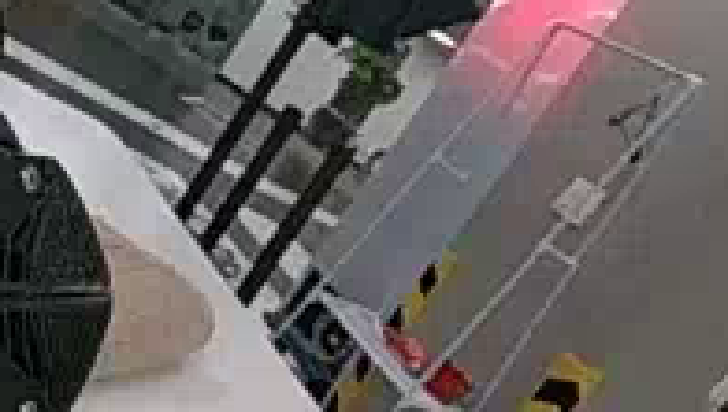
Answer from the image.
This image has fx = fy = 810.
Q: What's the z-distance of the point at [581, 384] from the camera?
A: ~7.3 ft
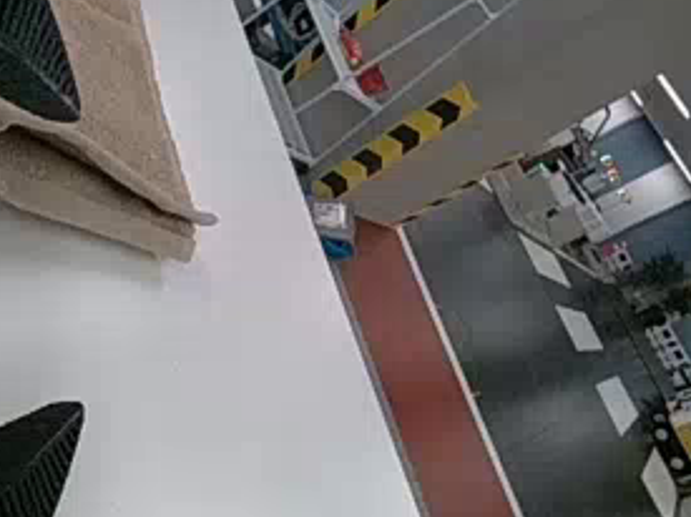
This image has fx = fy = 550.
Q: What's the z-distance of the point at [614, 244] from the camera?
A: ~43.9 ft
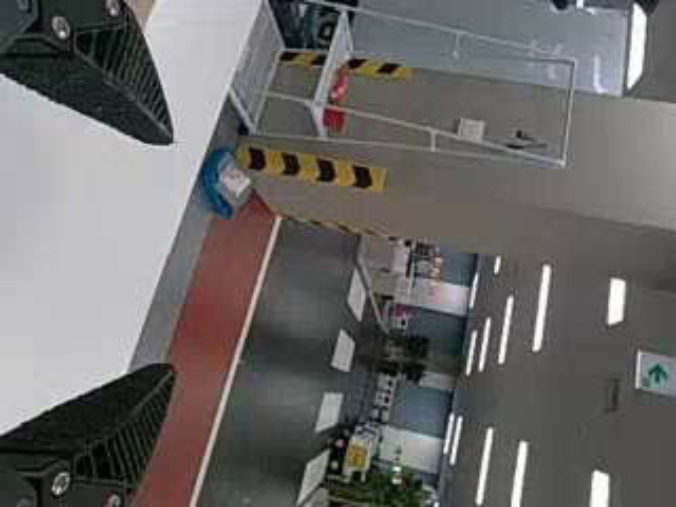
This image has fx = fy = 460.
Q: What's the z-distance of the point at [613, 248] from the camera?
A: ~7.5 ft
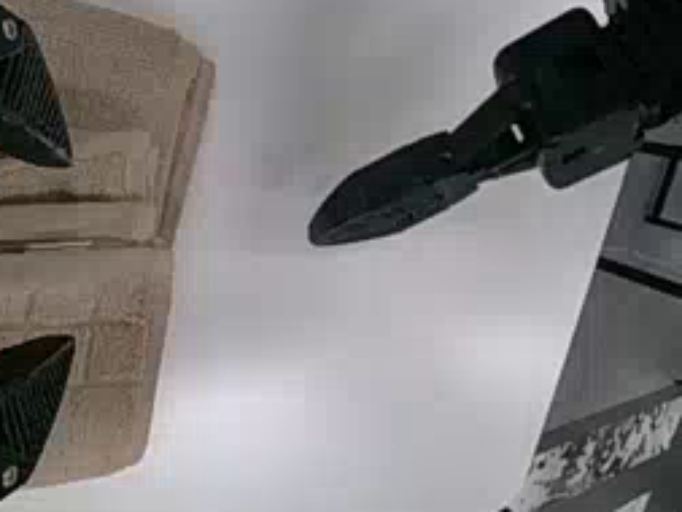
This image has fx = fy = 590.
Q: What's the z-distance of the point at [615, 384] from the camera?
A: ~10.1 ft
